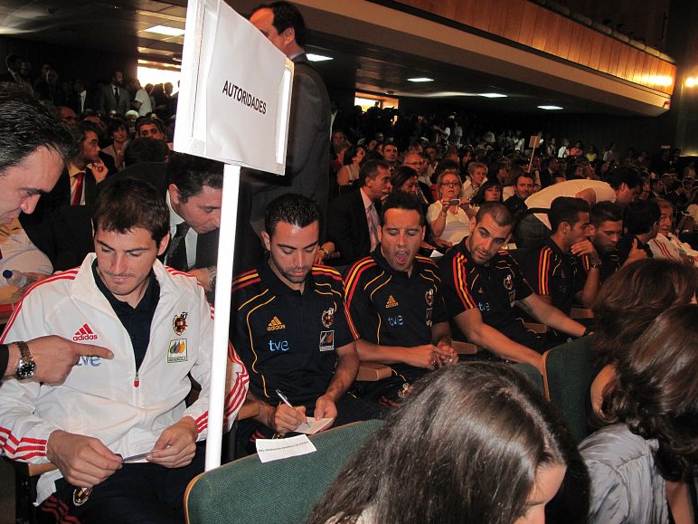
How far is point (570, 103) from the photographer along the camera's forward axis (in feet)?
51.5

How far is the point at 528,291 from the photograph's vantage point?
11.6 feet

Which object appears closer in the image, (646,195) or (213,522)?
(213,522)

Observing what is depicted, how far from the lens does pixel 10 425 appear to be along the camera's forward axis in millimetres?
1608

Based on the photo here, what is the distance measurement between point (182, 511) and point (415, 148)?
770cm

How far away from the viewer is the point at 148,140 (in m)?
4.26

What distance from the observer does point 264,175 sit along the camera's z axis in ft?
8.94

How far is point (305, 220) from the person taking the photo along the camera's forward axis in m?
2.40

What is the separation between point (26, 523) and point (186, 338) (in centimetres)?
66

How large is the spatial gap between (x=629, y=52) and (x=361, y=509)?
54.0 feet

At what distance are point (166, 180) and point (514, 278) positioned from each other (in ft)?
6.34

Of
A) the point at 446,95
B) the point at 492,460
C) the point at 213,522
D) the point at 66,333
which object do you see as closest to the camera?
the point at 492,460

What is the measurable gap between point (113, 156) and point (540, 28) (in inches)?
335

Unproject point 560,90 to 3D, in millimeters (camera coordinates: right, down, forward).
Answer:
(4319, -3515, 12971)

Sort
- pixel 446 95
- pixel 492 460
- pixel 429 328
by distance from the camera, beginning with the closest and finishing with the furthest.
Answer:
pixel 492 460, pixel 429 328, pixel 446 95

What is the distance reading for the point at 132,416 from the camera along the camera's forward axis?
178cm

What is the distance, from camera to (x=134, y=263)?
1.81 meters

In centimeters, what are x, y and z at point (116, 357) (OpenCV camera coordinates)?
(-66, 27, 179)

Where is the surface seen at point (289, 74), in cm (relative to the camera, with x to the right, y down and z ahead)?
(-14, -43, 147)

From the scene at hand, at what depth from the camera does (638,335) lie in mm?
1902

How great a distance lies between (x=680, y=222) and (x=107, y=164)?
26.4 feet

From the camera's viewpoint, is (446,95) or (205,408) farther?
(446,95)

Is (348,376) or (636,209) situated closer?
(348,376)
